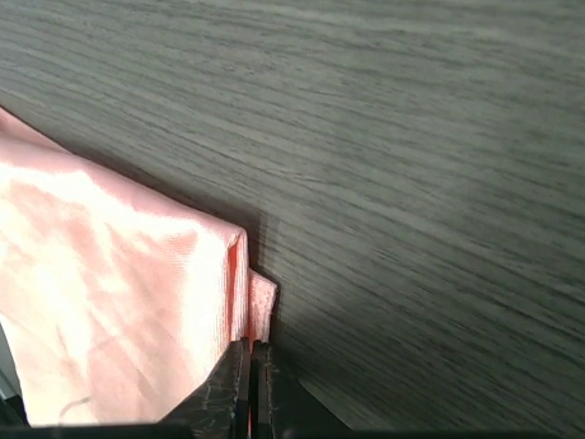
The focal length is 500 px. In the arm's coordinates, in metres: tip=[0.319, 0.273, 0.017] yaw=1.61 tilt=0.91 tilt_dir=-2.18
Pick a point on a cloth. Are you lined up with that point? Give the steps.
Cloth: at (125, 288)
Spot straight below the gripper: (270, 348)
Offset right in the image: about -0.073 m
Offset up in the image: about 0.002 m
Image right, in the arm's axes = (cos(yaw), sin(yaw)) = (cos(1.61), sin(1.61)) = (-0.039, 0.999)
Image up, in the arm's axes = (-sin(yaw), cos(yaw)) = (-0.999, -0.039)
Move = offset right * image right + offset up * image up = -0.073 * (-0.039, 0.999) + 0.002 * (-0.999, -0.039) = (0.001, -0.073) m
Goal = tip + move = (0.319, 0.273) + (0.001, -0.073) = (0.320, 0.200) m
Length of the move = sqrt(0.001^2 + (-0.073)^2) = 0.073 m
Lined up (within 0.02 m)? 0.073 >= 0.02, so no
